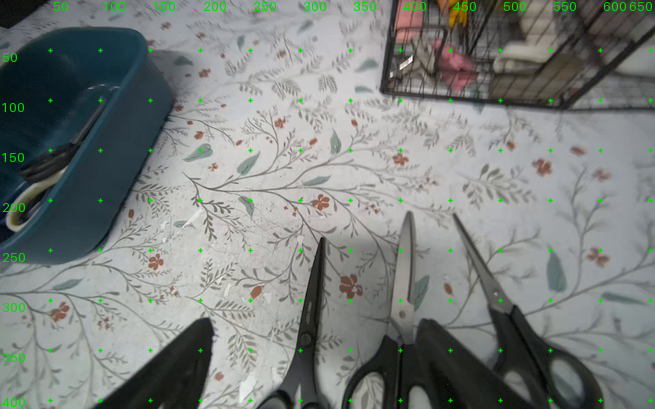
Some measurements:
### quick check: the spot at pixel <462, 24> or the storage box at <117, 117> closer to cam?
The storage box at <117, 117>.

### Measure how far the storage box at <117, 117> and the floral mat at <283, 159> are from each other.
15.9 cm.

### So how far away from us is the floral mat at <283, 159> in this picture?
24.8 cm.

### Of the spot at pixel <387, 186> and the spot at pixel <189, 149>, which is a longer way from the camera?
The spot at pixel <189, 149>.

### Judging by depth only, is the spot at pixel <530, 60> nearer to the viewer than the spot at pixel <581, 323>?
No.

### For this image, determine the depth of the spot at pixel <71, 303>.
20.9 cm.

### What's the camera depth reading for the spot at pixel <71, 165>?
18.5 cm.

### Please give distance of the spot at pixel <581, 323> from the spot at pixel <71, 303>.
41.9 cm.

